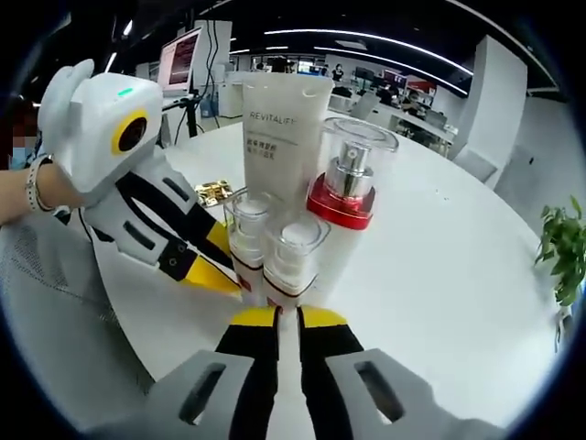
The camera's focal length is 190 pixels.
[request] Is the small gold packet @ 211,192 more in the foreground than the pump bottle @ 348,183? Yes or no?
[reply] No.
[request] Would the white REVITALIFT tube @ 284,128 be more than 20 cm from the camera in this shot? Yes or no?
[reply] No.
[request] Camera distance of the white table @ 439,266?
[reply] About 22.8 cm.
[request] What's the difference between how far pixel 342,300 is and how far pixel 252,115 is from the camera?
[reply] About 8.6 cm.
